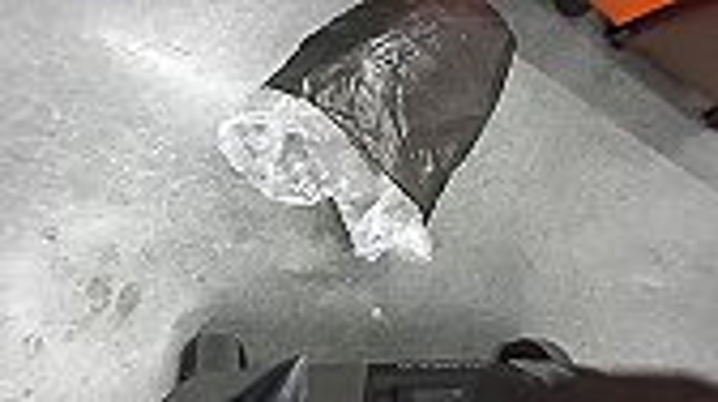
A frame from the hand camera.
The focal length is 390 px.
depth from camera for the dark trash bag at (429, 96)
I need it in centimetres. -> 49.2 centimetres
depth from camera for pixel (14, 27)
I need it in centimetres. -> 49.9 centimetres
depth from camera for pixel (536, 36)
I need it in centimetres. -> 87.6 centimetres
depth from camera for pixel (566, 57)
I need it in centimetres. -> 91.7 centimetres
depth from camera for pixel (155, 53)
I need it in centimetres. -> 56.7 centimetres
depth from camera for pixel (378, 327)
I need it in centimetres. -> 67.9 centimetres
